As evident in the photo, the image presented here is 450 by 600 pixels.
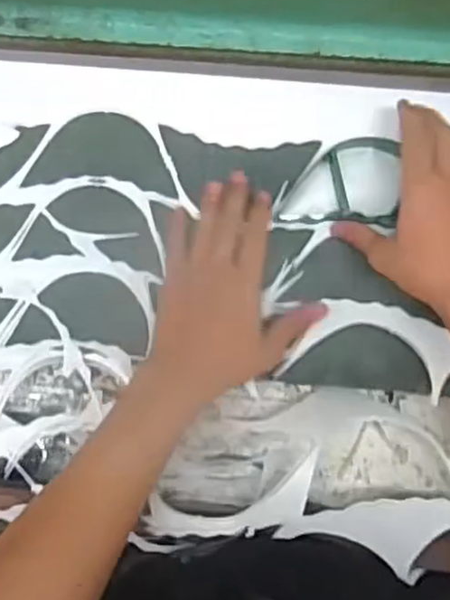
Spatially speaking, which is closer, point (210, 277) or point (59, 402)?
point (210, 277)

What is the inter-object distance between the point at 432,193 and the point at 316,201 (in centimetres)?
10.0

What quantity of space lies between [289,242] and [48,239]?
0.209m

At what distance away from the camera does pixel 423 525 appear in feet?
1.741

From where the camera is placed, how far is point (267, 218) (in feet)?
1.840

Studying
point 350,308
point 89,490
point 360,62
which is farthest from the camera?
point 350,308

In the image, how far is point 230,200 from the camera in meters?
0.566

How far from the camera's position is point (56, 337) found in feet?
1.863

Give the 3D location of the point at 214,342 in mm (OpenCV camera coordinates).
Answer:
(-9, 31, 527)

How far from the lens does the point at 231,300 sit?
0.537 meters

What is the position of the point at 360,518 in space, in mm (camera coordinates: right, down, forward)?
(96, 155, 532)

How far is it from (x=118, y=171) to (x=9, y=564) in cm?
31.1

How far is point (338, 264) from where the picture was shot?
579mm

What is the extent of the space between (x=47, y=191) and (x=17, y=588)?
1.017 ft

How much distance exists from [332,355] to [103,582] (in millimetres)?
248

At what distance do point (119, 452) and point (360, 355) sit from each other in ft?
0.718

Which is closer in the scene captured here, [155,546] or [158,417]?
[158,417]

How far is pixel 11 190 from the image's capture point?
1.886ft

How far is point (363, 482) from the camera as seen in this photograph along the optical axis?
0.604 meters

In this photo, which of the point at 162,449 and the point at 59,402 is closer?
the point at 162,449

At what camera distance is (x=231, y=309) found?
0.536 m

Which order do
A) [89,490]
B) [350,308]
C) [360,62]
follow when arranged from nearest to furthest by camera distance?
[89,490]
[360,62]
[350,308]

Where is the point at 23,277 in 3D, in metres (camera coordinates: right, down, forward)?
(-0.170, -0.019, 0.569)
